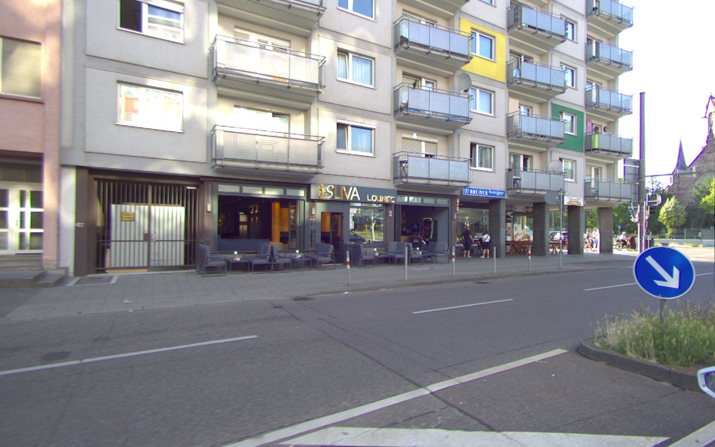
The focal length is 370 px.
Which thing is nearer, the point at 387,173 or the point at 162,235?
the point at 162,235

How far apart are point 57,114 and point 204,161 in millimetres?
4004

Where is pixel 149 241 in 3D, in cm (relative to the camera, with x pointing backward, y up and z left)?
(-1230, -51, 706)

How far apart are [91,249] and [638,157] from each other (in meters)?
33.9

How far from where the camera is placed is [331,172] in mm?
14770

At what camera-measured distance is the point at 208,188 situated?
12.6m

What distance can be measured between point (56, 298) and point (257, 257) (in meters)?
5.46

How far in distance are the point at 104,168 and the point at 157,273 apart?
3.61 m

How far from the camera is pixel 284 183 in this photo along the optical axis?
14029 millimetres

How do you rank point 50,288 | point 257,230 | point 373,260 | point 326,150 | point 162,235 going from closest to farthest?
point 50,288, point 162,235, point 326,150, point 373,260, point 257,230

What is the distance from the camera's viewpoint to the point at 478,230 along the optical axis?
22961 millimetres

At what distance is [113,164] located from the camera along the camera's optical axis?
1112 cm

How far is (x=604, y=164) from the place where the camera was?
25.7 meters

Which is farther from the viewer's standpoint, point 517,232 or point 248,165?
point 517,232

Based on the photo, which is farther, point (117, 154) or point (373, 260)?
point (373, 260)

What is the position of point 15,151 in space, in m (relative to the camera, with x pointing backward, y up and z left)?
(-10.32, 2.03, 9.69)

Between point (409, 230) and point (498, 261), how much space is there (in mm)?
5664

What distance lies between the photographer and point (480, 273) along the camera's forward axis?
12.5 m

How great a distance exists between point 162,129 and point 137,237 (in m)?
3.54

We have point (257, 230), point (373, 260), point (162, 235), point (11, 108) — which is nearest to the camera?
point (11, 108)

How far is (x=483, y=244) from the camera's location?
1992cm

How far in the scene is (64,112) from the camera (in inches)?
420

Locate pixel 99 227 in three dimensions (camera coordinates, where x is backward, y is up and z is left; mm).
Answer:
(-14172, -42, 10055)
